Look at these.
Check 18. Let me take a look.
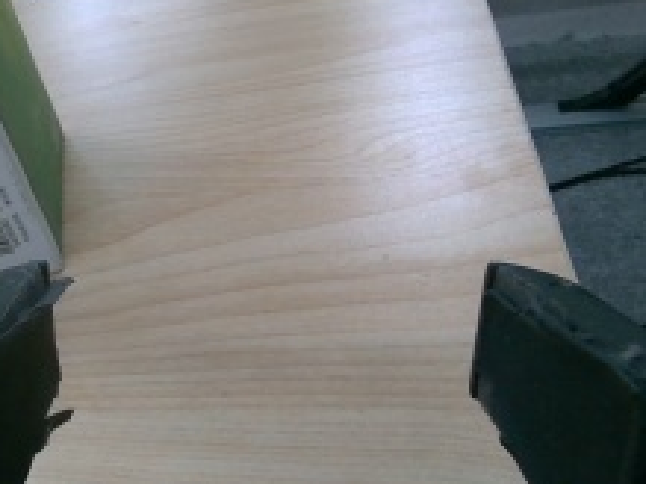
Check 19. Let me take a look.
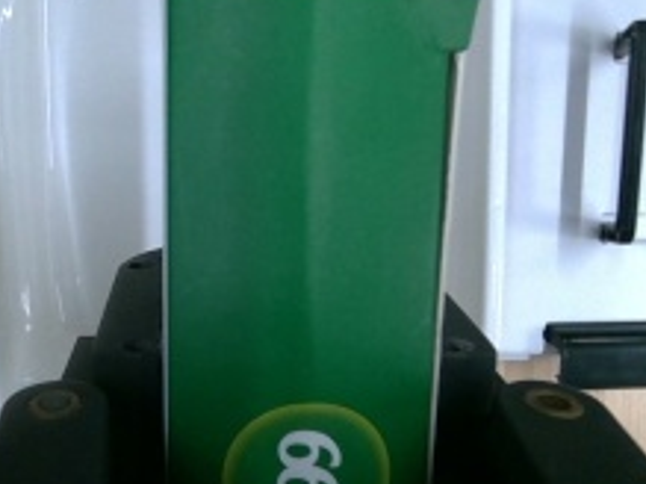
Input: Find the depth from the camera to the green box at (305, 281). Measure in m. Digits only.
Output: 0.066
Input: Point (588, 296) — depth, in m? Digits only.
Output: 0.368
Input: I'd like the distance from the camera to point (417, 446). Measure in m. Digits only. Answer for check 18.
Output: 0.137
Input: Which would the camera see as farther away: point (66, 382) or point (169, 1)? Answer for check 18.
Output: point (169, 1)
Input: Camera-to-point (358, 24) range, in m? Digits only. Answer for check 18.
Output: 0.295
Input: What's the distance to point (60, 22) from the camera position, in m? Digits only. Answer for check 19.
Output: 0.294
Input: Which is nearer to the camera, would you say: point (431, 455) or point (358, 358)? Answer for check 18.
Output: point (431, 455)
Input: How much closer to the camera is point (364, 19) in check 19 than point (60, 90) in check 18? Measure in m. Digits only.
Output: 0.225
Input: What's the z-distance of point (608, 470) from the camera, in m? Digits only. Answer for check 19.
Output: 0.068
